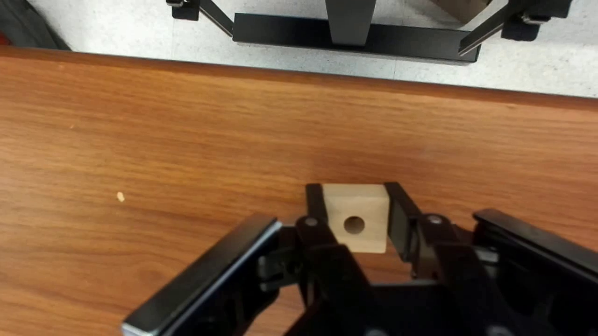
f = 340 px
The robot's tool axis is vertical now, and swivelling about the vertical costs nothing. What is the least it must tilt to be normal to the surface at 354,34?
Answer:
88 deg
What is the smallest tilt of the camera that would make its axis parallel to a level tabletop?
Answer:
78 deg
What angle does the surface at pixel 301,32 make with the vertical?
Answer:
87 deg
